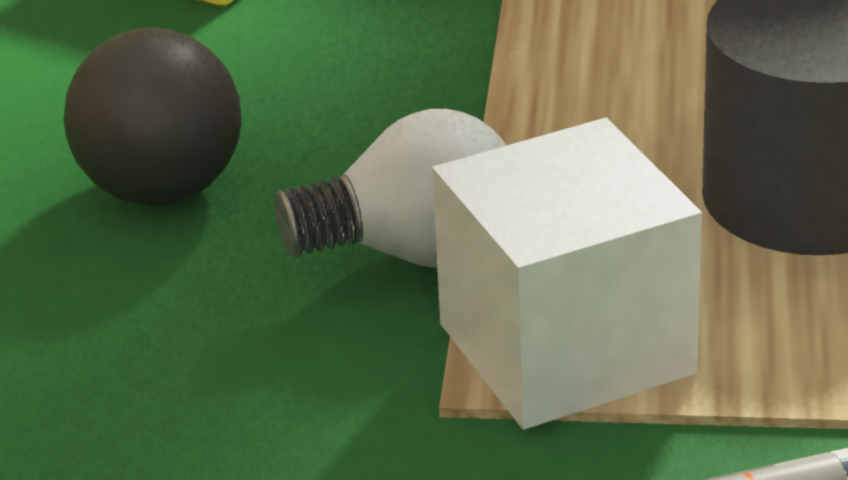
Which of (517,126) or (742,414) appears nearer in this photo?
(742,414)

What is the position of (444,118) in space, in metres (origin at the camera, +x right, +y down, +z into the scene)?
(0.005, -0.029, 0.556)

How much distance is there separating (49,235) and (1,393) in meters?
0.064

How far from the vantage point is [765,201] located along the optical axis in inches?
22.23

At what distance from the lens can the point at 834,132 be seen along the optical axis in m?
0.549

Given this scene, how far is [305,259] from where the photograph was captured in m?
0.582

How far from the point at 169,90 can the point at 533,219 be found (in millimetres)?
115

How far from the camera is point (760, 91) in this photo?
54.9 centimetres

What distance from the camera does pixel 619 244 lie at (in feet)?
1.650

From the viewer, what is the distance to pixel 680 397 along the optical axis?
526 mm

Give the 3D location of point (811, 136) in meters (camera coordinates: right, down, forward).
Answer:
(0.091, -0.024, 0.550)

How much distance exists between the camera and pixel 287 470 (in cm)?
51.6

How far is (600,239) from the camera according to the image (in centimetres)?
50.1

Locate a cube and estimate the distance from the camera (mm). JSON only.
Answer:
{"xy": [567, 270], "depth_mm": 500}

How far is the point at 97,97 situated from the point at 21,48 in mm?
105

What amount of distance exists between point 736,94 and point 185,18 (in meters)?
0.197

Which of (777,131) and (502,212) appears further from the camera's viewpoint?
(777,131)

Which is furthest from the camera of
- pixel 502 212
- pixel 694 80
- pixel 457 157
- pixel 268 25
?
pixel 268 25
